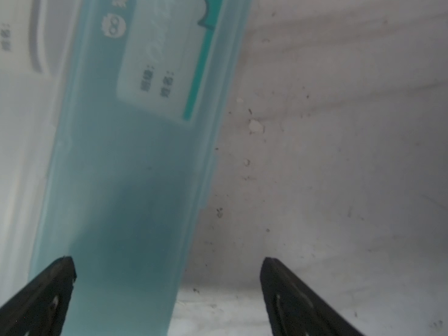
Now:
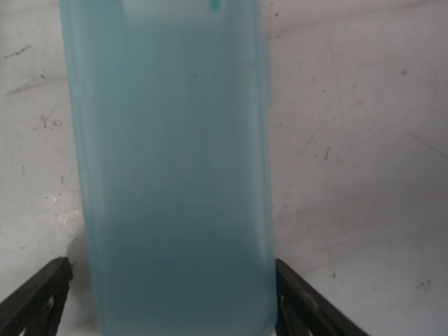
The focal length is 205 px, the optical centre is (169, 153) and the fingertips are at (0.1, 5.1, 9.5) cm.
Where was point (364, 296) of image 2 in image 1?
[381, 333]
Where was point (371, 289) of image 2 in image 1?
[388, 327]
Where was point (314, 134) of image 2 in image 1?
[339, 196]
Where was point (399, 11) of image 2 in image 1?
[414, 93]
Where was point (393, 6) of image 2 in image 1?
[409, 88]
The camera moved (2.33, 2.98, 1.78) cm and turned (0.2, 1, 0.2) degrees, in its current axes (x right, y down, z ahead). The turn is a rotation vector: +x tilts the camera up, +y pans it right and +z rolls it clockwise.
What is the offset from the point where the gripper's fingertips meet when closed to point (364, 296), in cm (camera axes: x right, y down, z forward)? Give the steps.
Match in image 1: (381, 333)
Lens distortion: small, but non-square pixels can throw off triangulation
Depth ≈ 10.0 cm
Right of the camera ≈ 9.5 cm
Down from the camera ≈ 6.5 cm
From the fingertips = (right, down, depth) − fingertips = (9.5, 6.5, 10.0) − (0.1, 5.1, 9.5) = (9.4, 1.4, 0.5) cm
Between the fingers? no
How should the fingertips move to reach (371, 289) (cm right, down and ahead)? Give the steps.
Match in image 1: (388, 327)
Lens distortion: small, but non-square pixels can throw off triangulation
Depth ≈ 9.9 cm
Right of the camera ≈ 9.9 cm
Down from the camera ≈ 6.2 cm
From the fingertips = (right, down, depth) − fingertips = (9.9, 6.2, 9.9) − (0.1, 5.1, 9.5) = (9.8, 1.1, 0.4) cm
Between the fingers? no
